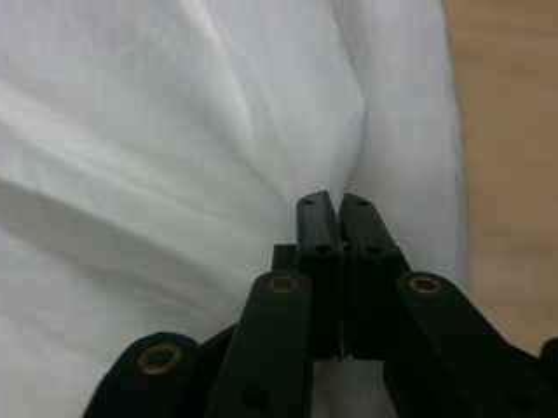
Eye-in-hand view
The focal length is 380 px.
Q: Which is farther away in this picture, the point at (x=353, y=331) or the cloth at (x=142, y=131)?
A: The cloth at (x=142, y=131).
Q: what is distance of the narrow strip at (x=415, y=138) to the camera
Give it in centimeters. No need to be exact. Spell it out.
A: Twelve centimetres.
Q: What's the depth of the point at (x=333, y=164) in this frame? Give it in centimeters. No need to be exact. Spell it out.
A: Twelve centimetres.
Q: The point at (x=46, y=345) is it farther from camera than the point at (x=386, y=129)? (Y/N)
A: N.
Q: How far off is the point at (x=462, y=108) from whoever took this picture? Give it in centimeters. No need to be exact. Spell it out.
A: Thirteen centimetres.
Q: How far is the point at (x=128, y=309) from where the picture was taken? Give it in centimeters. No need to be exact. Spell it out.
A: Eleven centimetres.
